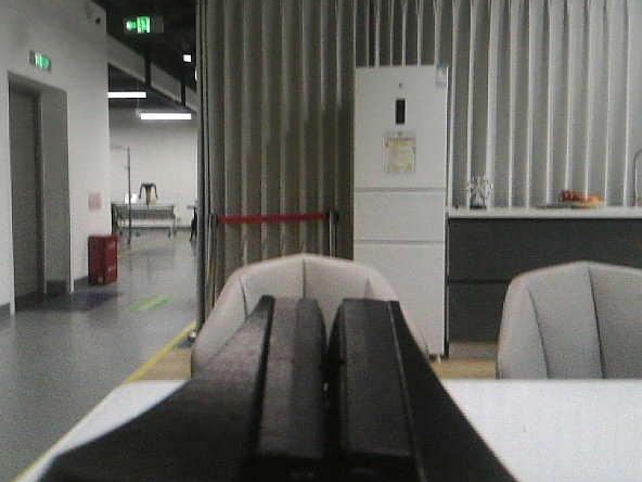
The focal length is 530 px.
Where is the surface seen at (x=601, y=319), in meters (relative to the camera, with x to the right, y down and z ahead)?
(0.582, 0.162, 1.110)

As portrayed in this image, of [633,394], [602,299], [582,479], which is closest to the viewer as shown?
[582,479]

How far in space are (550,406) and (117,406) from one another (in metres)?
0.63

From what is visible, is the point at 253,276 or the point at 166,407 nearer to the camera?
the point at 166,407

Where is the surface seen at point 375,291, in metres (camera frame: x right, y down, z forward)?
(0.123, 0.113, 1.199)

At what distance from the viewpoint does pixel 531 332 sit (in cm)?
107.5

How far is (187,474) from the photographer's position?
0.07m

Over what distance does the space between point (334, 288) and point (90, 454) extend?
1.16m

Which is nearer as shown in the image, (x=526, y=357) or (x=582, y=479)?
(x=582, y=479)

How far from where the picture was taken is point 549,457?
0.65 meters

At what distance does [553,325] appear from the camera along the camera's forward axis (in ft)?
3.59

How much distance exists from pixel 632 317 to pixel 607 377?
13.1cm

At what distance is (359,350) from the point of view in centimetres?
9.5

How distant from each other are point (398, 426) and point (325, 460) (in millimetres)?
11

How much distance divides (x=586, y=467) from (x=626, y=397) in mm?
265

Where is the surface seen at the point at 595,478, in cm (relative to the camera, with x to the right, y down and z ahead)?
(30.3, 26.1, 59.7)

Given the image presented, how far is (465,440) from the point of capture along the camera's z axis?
0.07 m

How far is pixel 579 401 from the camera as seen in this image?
81.5 cm

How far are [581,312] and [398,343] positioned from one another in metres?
1.15

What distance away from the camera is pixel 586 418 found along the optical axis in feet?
2.47

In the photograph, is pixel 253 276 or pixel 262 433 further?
pixel 253 276

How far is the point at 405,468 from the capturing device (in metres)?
0.07

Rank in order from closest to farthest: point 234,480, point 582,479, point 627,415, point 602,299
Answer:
point 234,480
point 582,479
point 627,415
point 602,299
